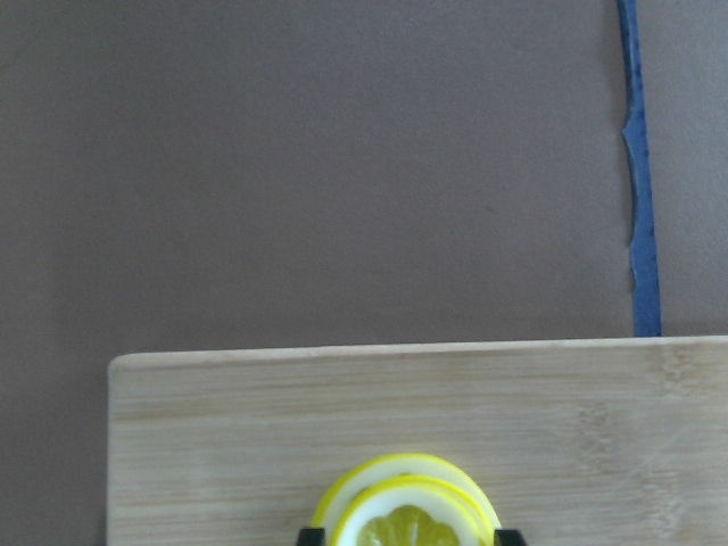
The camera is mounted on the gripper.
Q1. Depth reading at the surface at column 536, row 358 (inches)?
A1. about 6.8 in

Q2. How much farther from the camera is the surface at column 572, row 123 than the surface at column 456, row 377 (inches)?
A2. about 1.0 in

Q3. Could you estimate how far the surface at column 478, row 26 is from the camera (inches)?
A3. about 7.8 in

